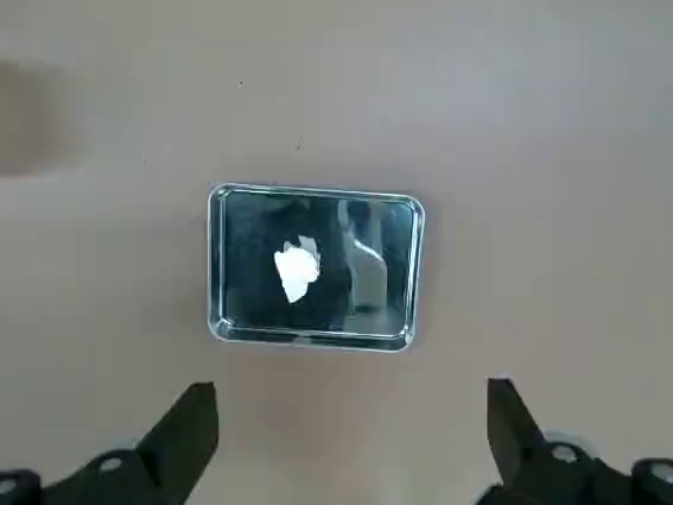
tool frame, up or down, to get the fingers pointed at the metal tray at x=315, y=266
It's down.
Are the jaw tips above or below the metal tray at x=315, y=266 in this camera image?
In the camera image, the jaw tips are below the metal tray at x=315, y=266.
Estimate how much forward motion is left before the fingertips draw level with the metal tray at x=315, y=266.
Around 42.7 cm forward.
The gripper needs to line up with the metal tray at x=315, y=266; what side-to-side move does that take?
7.7 cm to the left, approximately.
